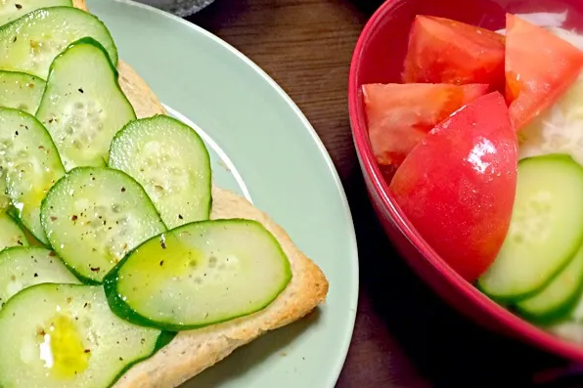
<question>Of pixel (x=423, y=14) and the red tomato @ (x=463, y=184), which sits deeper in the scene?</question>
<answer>pixel (x=423, y=14)</answer>
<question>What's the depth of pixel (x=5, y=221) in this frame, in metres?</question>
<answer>0.268</answer>
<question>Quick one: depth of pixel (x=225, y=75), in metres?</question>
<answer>0.325</answer>
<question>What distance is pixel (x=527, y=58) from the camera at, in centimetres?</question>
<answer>29.2</answer>
